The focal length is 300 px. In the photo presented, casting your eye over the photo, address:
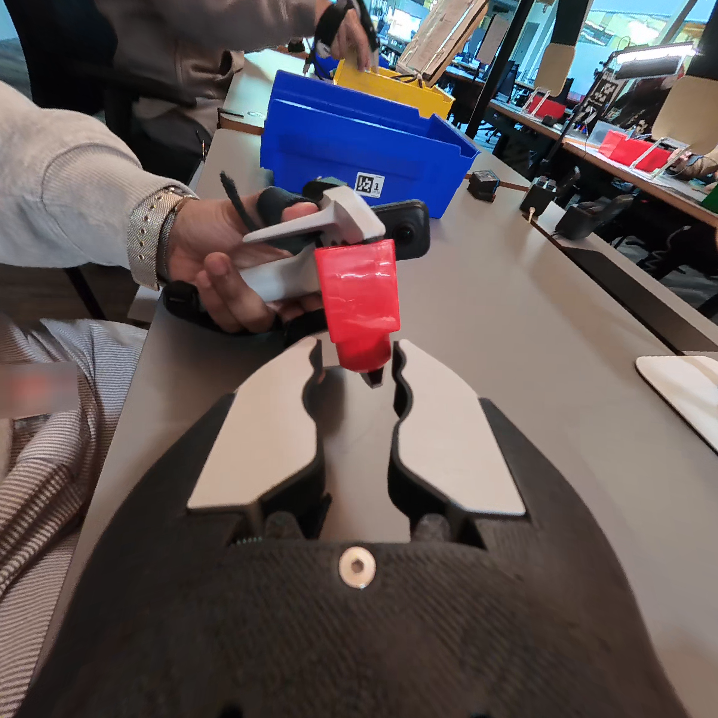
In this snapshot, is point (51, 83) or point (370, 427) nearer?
point (370, 427)

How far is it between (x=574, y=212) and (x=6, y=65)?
4108 millimetres

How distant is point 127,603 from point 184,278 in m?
0.199

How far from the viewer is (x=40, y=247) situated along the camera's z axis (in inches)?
8.82

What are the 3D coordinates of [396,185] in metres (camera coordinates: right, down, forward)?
(0.054, -0.249, 0.433)

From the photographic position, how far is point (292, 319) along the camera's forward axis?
208 millimetres

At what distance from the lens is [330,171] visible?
0.405 m

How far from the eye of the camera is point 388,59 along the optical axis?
3.598 ft

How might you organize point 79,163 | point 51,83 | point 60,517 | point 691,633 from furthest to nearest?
point 51,83
point 60,517
point 79,163
point 691,633

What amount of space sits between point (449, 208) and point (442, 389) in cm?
51.4

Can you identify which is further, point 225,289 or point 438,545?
point 225,289

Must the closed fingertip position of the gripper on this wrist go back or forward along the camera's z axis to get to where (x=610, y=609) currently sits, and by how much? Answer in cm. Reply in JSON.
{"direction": "back", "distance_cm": 9.6}

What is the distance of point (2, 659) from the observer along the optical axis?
169mm

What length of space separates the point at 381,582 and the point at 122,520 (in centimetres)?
5.2

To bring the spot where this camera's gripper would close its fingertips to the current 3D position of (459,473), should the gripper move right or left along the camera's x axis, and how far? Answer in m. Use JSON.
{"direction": "right", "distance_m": 0.024}

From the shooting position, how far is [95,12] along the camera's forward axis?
2.293ft

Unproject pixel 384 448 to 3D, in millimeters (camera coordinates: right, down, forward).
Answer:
(17, 59, 199)

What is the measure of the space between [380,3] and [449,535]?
22.142 ft

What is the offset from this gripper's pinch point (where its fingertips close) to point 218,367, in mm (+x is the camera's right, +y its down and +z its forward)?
(-98, 13, 64)

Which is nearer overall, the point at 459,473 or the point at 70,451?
the point at 459,473

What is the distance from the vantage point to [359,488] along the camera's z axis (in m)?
0.179

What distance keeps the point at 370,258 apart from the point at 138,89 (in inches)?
38.18

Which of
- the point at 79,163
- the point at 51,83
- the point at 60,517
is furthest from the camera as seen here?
the point at 51,83

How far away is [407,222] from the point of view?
0.237 metres

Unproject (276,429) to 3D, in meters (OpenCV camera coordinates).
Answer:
(-0.022, 0.019, 0.082)

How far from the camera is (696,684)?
0.154 metres

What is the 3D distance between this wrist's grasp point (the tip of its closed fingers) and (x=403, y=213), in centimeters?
14.2
